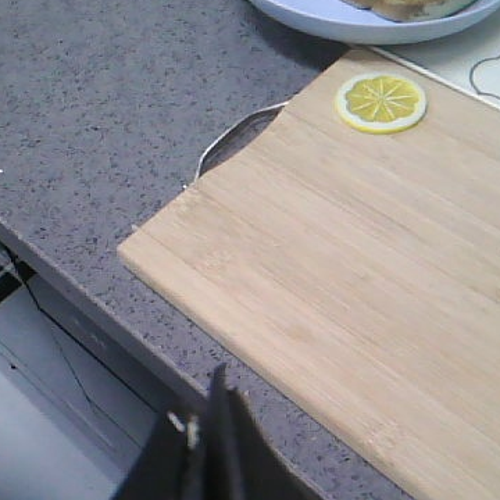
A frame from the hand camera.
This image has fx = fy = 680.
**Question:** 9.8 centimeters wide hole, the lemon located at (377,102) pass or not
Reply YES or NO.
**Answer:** YES

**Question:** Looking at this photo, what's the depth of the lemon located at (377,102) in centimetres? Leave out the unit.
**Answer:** 45.3

